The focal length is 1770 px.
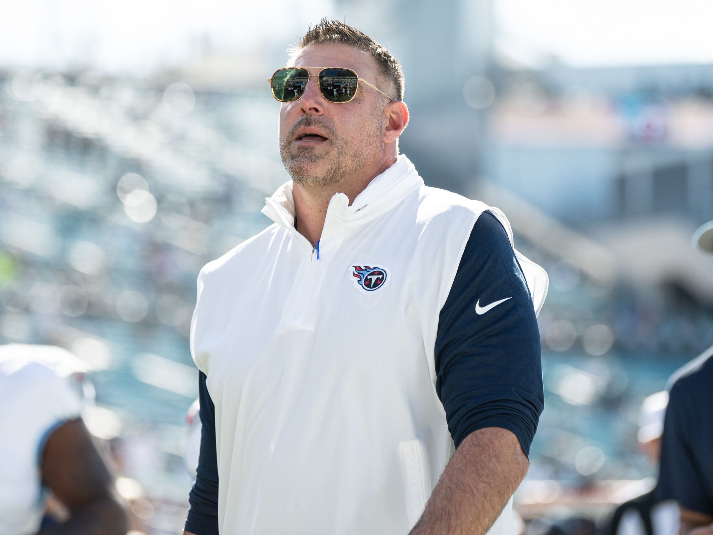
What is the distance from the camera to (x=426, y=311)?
11.2 ft

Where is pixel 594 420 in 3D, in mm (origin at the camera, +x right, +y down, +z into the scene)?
(4124, 2655, 30638)

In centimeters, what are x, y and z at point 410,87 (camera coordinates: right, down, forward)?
(159, -529, 5194)

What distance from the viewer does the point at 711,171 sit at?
167 ft

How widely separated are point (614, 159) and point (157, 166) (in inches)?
678

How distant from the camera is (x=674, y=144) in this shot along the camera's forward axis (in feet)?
172

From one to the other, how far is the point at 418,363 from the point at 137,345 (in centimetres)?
2527

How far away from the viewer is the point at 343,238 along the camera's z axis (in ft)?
12.6

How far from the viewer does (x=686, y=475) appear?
209 inches

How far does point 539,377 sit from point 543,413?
27.7 meters

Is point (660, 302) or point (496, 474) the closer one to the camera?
point (496, 474)

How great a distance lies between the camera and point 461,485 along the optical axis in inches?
119

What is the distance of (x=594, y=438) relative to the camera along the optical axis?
2932cm

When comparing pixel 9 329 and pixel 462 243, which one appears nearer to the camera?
pixel 462 243

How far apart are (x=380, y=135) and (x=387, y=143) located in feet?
0.15

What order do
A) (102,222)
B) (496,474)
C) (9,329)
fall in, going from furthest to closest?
(102,222) > (9,329) > (496,474)

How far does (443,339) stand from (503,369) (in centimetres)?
23

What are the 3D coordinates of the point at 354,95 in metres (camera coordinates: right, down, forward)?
(0.00, -0.39, 4.05)

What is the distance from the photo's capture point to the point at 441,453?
3.52 m

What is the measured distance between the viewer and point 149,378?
26.5m

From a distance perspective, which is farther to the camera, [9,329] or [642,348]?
[642,348]

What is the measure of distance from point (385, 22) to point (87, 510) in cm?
4847

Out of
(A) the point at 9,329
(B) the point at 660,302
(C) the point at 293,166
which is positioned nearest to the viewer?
(C) the point at 293,166
